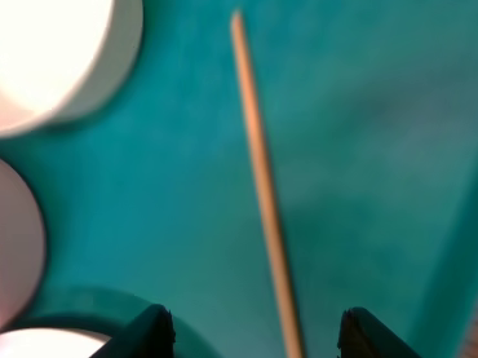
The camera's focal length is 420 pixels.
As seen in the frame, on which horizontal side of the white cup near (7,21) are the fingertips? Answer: Right
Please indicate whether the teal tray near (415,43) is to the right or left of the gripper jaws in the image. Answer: Right
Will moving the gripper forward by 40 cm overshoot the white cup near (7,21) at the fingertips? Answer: Yes
